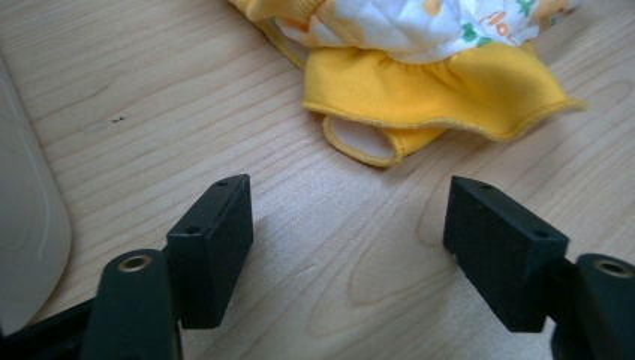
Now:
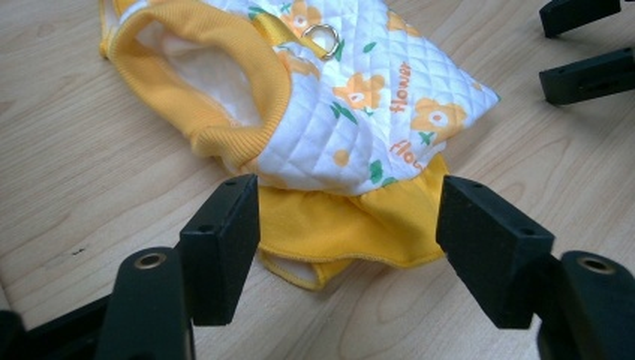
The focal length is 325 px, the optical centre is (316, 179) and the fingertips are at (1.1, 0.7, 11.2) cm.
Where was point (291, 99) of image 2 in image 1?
out of view
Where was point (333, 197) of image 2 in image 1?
[411, 67]
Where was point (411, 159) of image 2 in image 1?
[504, 32]
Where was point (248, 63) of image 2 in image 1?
out of view
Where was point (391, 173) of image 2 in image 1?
[486, 35]
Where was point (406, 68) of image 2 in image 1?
out of view
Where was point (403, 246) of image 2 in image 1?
[503, 114]
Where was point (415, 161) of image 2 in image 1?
[509, 35]
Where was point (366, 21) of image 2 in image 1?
out of view
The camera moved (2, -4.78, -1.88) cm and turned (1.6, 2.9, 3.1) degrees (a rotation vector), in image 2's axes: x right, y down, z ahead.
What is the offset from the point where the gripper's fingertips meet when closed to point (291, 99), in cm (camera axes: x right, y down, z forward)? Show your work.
Match in image 1: out of view, so can't triangulate
Estimated depth: about 13.0 cm
Right of the camera = (x - centre x) * depth / focal length = (291 - 316) * 13.0 / 325 = -1.0 cm
Down from the camera = (y - centre y) * depth / focal length = (99 - 179) * 13.0 / 325 = -3.2 cm
From the fingertips = (right, down, depth) - fingertips = (-1.0, -3.2, 13.0) - (1.1, 0.7, 11.2) = (-2.1, -3.9, 1.8) cm
Between the fingers? no
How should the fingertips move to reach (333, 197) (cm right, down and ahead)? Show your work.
Match in image 1: (411, 67)
Lens distortion: small
With the camera's turn undone = (411, 67) rotated by (-1.6, -2.9, -3.1) degrees = (387, 74)
Shift in y = 74 - 197 = -123 px
Pixels from centre = 74 - 179 = -105 px
Depth = (focal length * move down - pixels from centre * move ahead) / shift = (325 * (-4.78) - (-105) * (-1.88)) / (-123) = (-1553.5 - 197.4) / (-123) = -1750.9 / (-123) = 14.2 cm
Right of the camera = (x - centre x) * depth / focal length = (333 - 316) * 14.2 / 325 = 0.7 cm
Down from the camera = (y - centre y) * depth / focal length = (197 - 179) * 14.2 / 325 = 0.8 cm
From the fingertips = (right, down, depth) - fingertips = (0.7, 0.8, 14.2) - (1.1, 0.7, 11.2) = (-0.4, 0.1, 3.0) cm
Between the fingers? no
